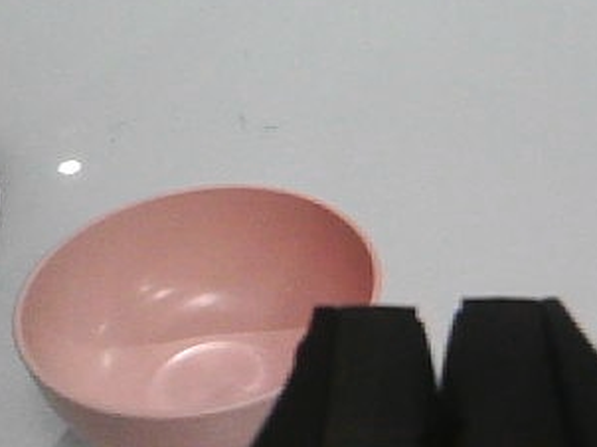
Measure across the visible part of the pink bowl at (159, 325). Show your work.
Physical size ≈ 12.9 cm
Edge pixels: (77, 432), (284, 193)
Size in pixels = √((284 − 77)² + (432 − 193)²) = 316 px
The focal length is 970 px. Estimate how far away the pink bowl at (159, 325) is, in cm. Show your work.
Distance from the camera = focal length × physical size / size in pixels = 970 × 12.9 / 316 = 39.6 cm
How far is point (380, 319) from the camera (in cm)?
11.3
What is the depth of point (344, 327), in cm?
11.1
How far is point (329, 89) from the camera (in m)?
0.631
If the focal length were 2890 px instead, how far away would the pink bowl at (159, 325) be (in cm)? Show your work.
Distance from the camera = focal length × physical size / size in pixels = 2890 × 12.9 / 316 = 118.0 cm
